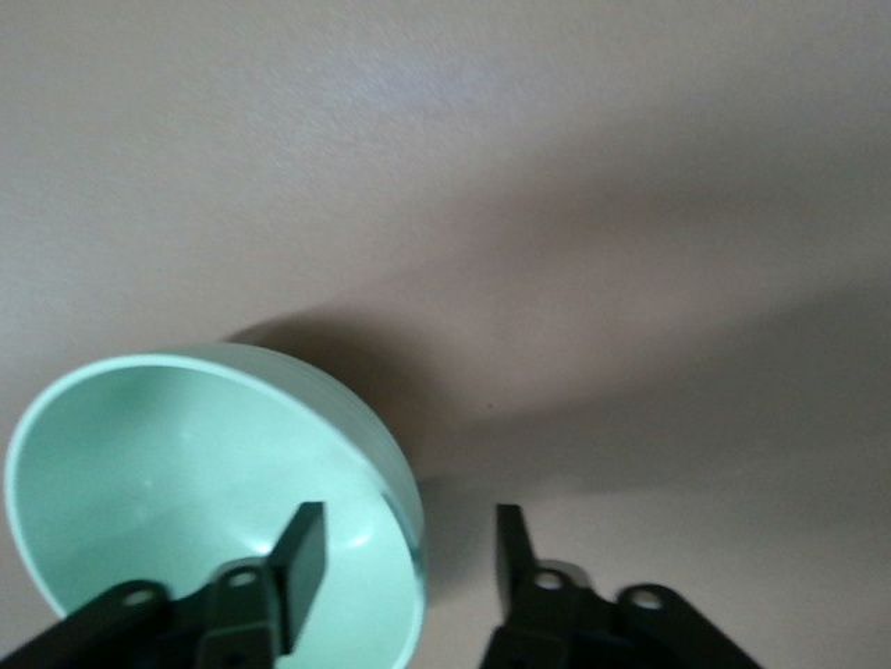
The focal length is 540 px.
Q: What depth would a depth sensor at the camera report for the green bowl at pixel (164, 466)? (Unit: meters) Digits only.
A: 0.197
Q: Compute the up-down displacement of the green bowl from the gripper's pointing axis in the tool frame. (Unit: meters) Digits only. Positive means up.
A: +0.008
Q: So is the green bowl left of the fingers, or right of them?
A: left
